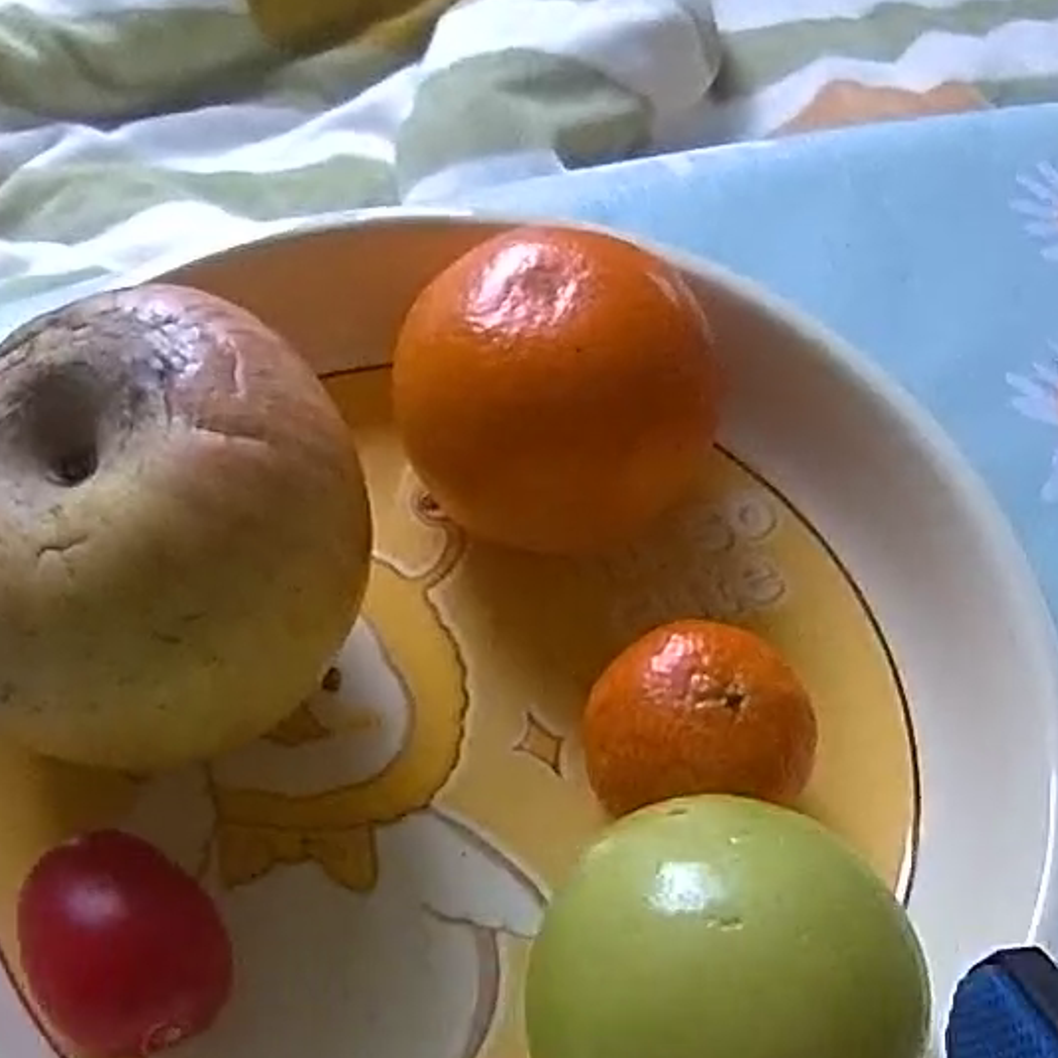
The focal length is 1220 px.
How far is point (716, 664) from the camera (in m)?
0.177
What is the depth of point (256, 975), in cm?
18.0
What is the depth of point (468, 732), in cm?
20.4
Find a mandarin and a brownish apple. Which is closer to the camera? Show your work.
Mandarin: pixel (696, 716), depth ≈ 17.3 cm
Brownish apple: pixel (133, 528), depth ≈ 15.1 cm
Compare the depths: 15.1 < 17.3
Answer: brownish apple
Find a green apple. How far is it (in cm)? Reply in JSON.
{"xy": [724, 1005], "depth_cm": 13.2}
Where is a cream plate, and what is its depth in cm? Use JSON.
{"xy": [997, 656], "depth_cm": 18.8}
